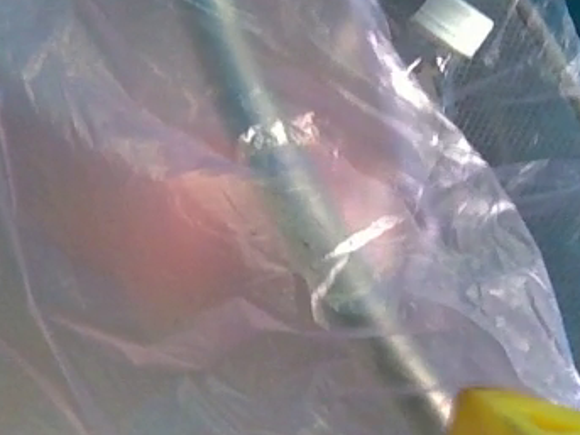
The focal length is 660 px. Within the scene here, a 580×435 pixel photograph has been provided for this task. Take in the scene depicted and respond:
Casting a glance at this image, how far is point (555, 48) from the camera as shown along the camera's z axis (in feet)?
0.965

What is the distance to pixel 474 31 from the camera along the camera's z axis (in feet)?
0.952

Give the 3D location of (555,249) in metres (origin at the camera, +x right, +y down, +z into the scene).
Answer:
(0.108, 0.013, 0.291)

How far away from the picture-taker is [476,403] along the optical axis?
0.298ft

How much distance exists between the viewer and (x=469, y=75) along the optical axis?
301 mm

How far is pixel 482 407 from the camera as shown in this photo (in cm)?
8.9

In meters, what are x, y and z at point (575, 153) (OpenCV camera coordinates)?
(0.121, -0.028, 0.300)

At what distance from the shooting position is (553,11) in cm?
29.2

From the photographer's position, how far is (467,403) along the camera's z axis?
9.3 cm

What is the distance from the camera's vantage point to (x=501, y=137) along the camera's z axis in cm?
30.6

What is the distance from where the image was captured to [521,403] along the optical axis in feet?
0.293
